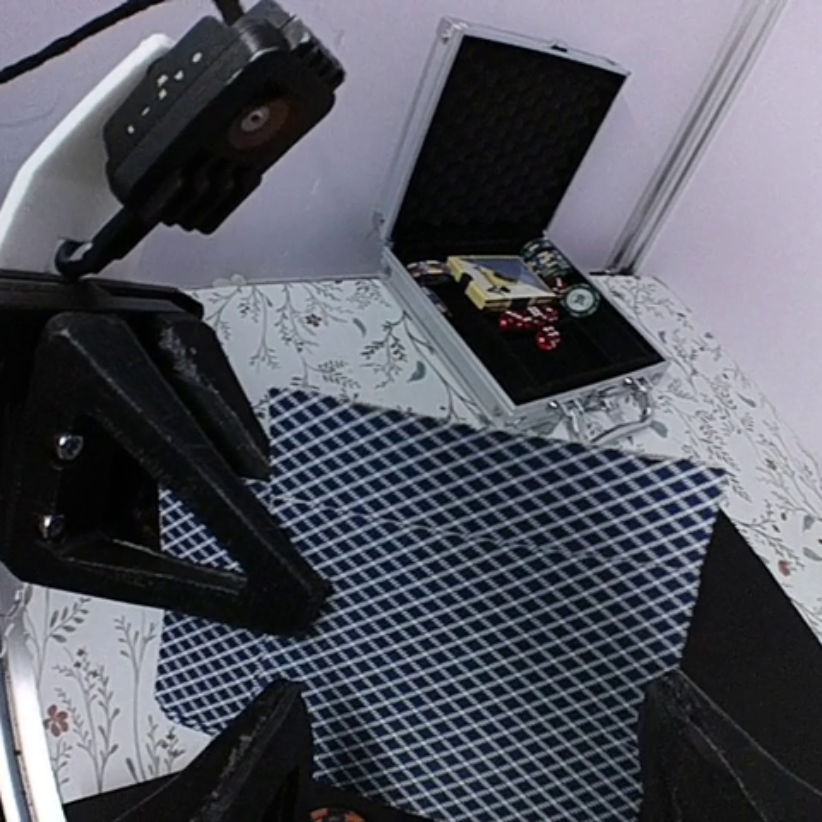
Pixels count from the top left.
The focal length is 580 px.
Query: To grab the flowery table cover located at 334,338, do I steer left or right?
Result: left
